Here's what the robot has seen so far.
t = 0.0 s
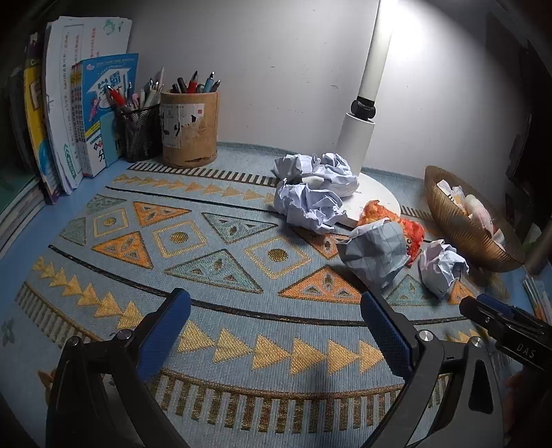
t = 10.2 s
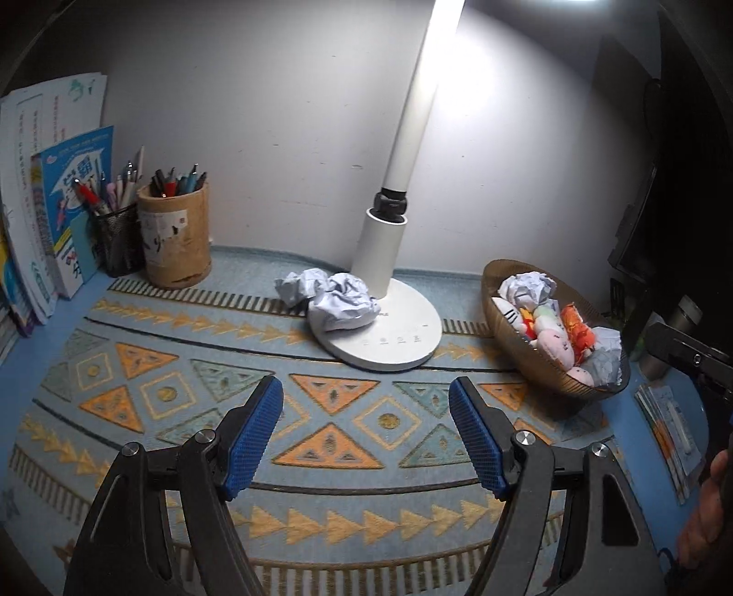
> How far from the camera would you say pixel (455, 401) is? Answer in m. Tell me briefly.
About 0.109 m from the camera.
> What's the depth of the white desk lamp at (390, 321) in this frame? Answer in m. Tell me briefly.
Looks like 0.316 m.
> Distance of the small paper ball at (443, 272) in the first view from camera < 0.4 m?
Yes
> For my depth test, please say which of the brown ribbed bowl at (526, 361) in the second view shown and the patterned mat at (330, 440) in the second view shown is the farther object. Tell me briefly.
The brown ribbed bowl is further.
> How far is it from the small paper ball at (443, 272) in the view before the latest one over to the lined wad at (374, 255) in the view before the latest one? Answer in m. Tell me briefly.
The distance is about 0.086 m.
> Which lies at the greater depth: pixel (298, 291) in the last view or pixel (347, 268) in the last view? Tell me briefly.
That's pixel (347, 268) in the last view.
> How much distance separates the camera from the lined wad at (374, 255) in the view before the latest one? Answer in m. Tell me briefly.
0.170 m from the camera.
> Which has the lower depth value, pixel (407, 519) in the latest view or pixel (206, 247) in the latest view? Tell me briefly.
The nearer one is pixel (407, 519) in the latest view.
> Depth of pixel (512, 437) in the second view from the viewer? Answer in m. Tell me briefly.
It's about 0.071 m away.
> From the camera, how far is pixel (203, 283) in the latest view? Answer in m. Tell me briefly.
Roughly 0.322 m.
